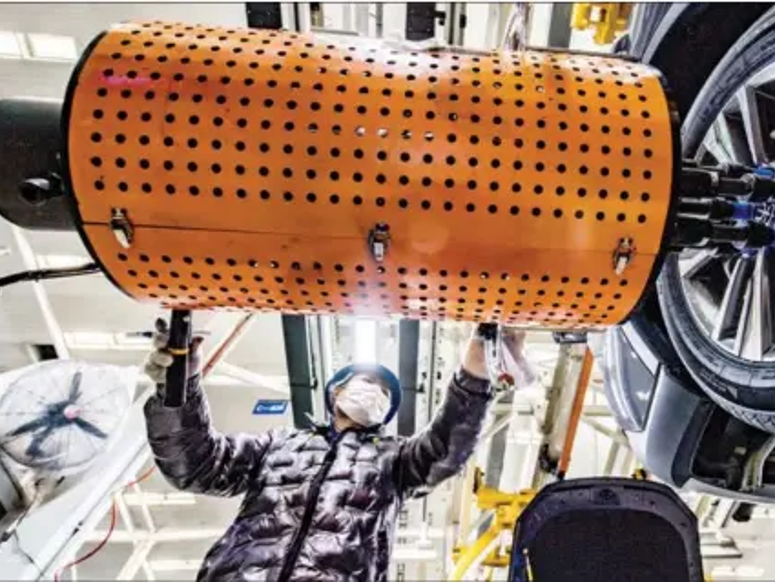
Of the orange perforated cylinder at 365,159 and the black rubber grip at 179,358, which lies nearer to the camera?
(A) the orange perforated cylinder
(B) the black rubber grip
A

Give me the width of the orange perforated cylinder at 365,159, please.
(A) 220 mm
(B) 157 mm
(C) 435 mm
(D) 310 mm
D

how far away is the black rubber grip at 179,358 from the orange perforated cylinder at 365,159
(A) 490 mm
(B) 908 mm
(C) 265 mm
(D) 1682 mm
A

How long is the orange perforated cylinder at 365,159, measured along its longest visible side?
(A) 342 mm
(B) 169 mm
(C) 689 mm
C

